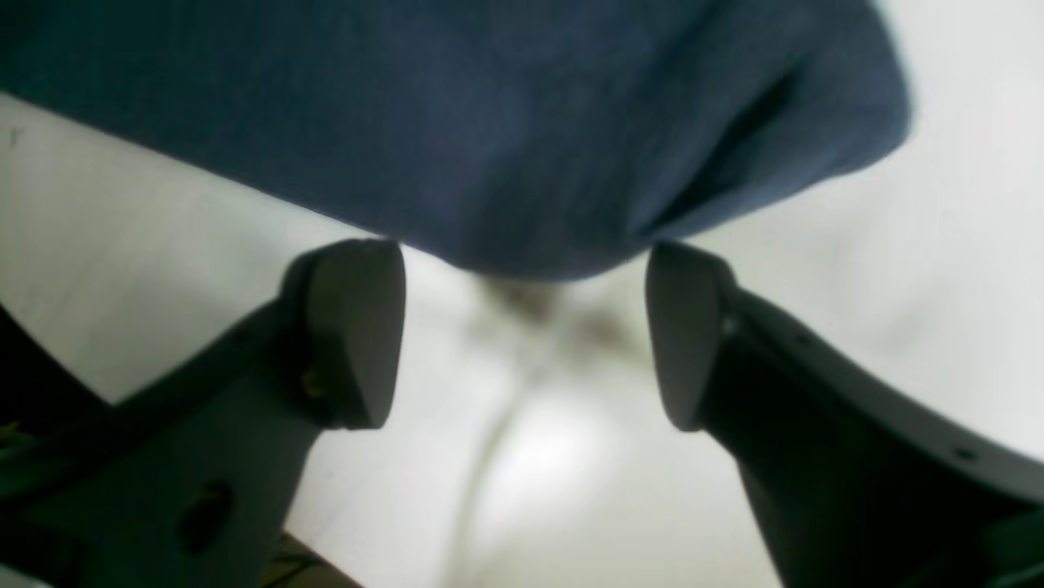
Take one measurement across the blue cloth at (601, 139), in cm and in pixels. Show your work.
Actual span ≈ 36.1 cm
Edges: (129, 139), (902, 139)
Apparent span = 902 − 129 = 773 px
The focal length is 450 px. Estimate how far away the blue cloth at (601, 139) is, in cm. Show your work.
Distance from the camera = focal length × actual span / apparent span = 450 × 36.1 / 773 = 21.0 cm
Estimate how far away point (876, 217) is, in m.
0.172
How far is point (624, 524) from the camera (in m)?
0.188
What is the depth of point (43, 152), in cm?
25.4
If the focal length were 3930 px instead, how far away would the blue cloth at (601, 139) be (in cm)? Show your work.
Distance from the camera = focal length × actual span / apparent span = 3930 × 36.1 / 773 = 183.5 cm
